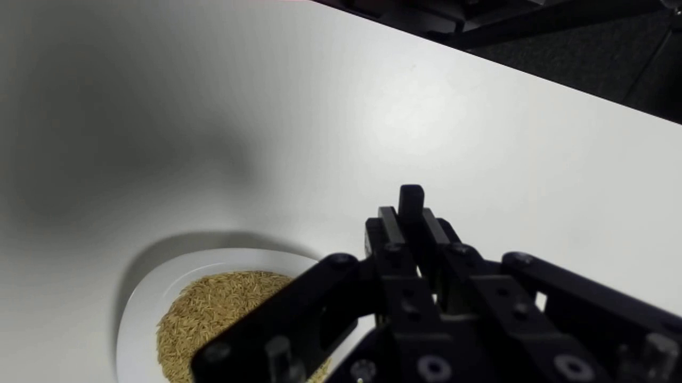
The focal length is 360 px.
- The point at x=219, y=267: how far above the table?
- 2.3 cm
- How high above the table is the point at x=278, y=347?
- 24.1 cm
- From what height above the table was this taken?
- 31.6 cm
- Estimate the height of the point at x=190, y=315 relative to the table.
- 1.7 cm
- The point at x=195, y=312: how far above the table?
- 1.6 cm
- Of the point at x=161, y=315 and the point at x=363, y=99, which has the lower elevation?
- The point at x=363, y=99
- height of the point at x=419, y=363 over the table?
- 25.9 cm
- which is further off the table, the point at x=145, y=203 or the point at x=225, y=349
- The point at x=225, y=349
